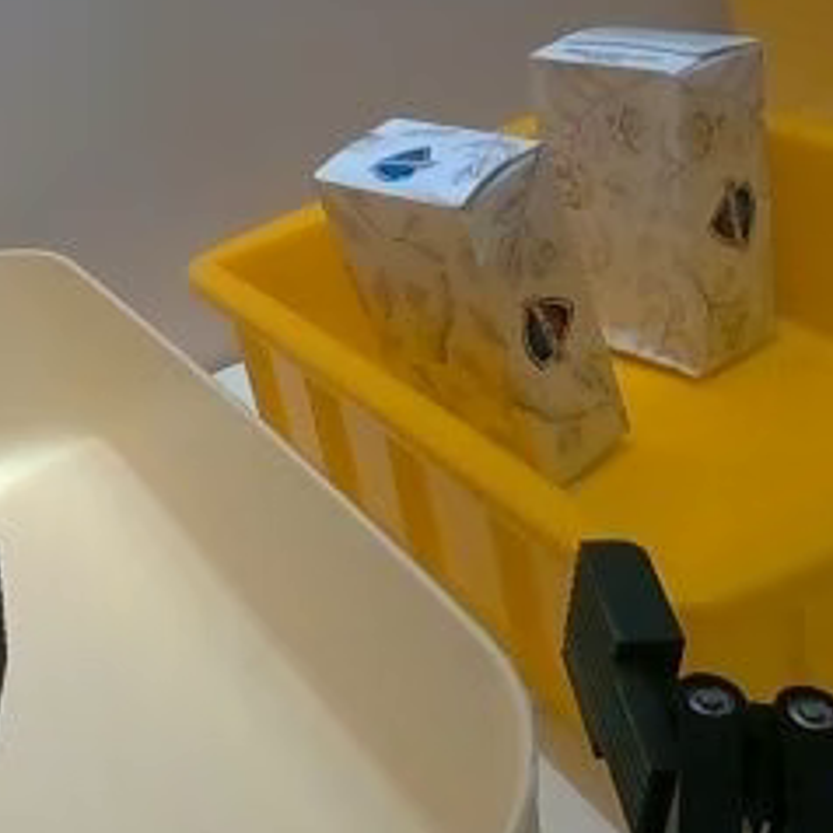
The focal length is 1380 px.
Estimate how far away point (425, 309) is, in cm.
37.8
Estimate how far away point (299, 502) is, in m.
0.30
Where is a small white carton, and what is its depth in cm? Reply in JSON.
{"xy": [442, 215], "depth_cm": 34.9}
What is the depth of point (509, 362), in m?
0.36
